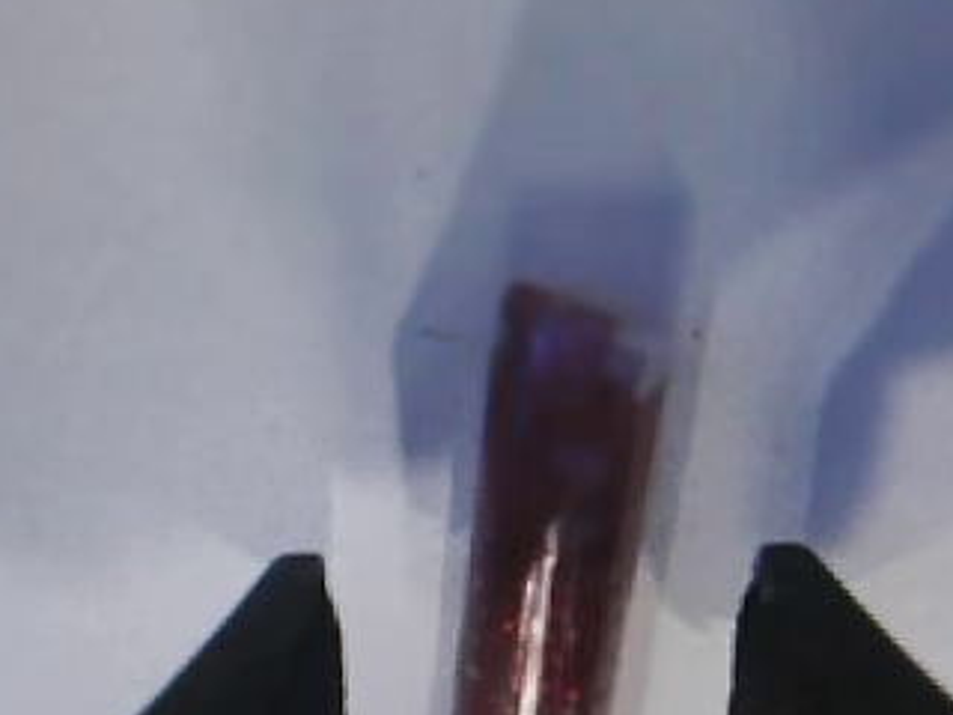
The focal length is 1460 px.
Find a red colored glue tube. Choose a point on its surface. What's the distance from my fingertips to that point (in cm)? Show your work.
Where the fingertips would meet: pixel (527, 592), depth: about 12.1 cm
Red colored glue tube: pixel (573, 379), depth: about 11.3 cm
Ahead = object depth - fingertip depth = 11.3 - 12.1 = -0.8 cm
Right of the fingertips: about 0.4 cm
Down from the fingertips: about -1.8 cm
Straight-line distance = sqrt(ahead^2 + right^2 + down^2) = sqrt((-0.8)^2 + 0.4^2 + (-1.8)^2) = 2.0 cm
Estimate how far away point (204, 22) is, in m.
0.113
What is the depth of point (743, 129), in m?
0.111
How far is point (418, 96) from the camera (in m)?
0.114
